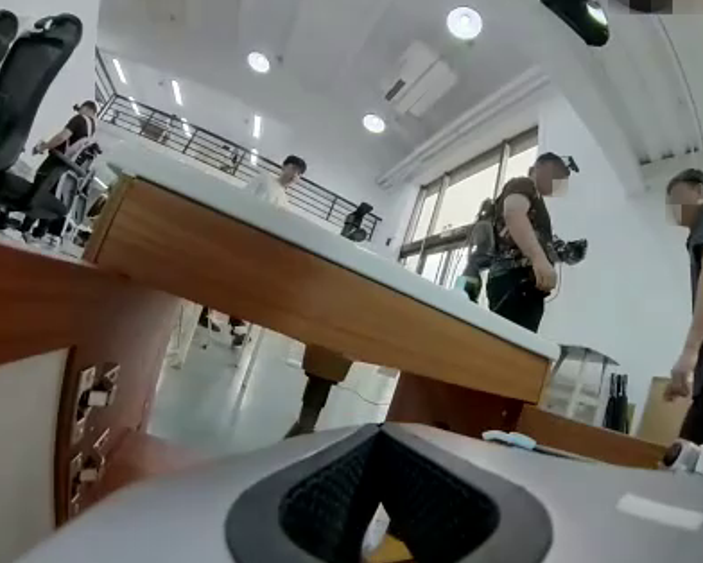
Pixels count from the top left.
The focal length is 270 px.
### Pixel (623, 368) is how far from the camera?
~1.44 m

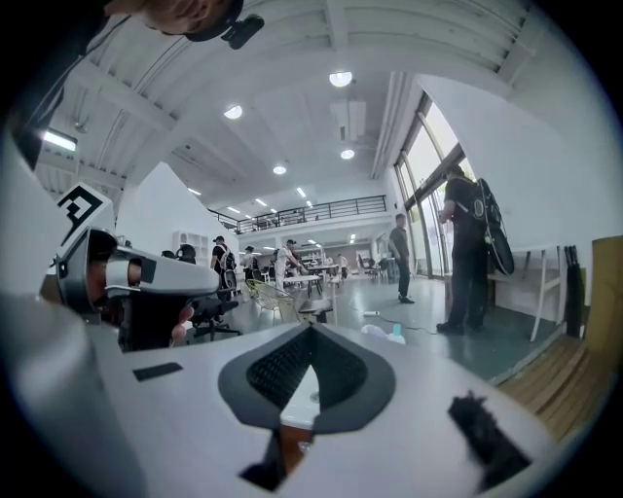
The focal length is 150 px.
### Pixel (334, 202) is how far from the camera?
~6.43 m

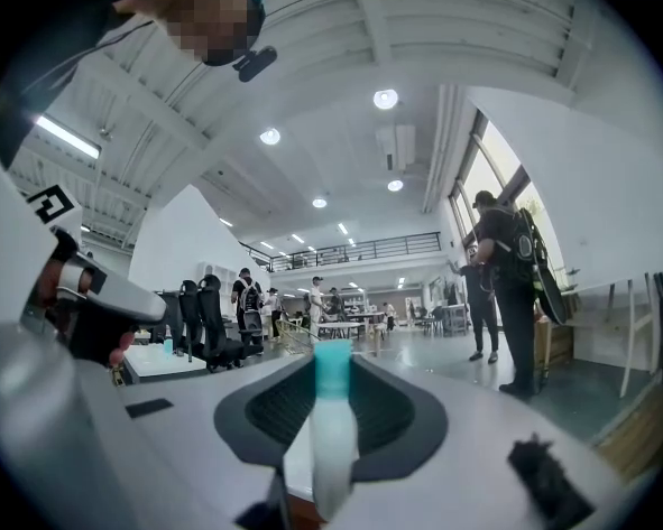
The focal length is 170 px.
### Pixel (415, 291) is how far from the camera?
~5.88 m

